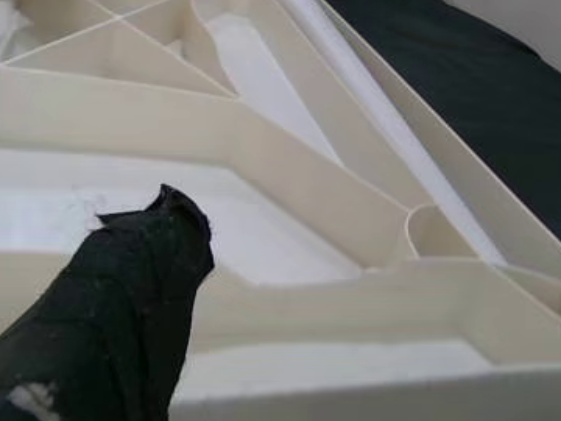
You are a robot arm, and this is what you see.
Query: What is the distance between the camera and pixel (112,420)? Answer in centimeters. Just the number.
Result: 7.2
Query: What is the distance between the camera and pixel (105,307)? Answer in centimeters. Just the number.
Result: 7.2
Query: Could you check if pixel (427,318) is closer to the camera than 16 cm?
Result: Nope.
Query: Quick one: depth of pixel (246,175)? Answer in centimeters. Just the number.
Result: 27.4
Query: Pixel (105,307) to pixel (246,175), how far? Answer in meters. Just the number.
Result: 0.204
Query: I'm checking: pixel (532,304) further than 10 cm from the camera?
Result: Yep.
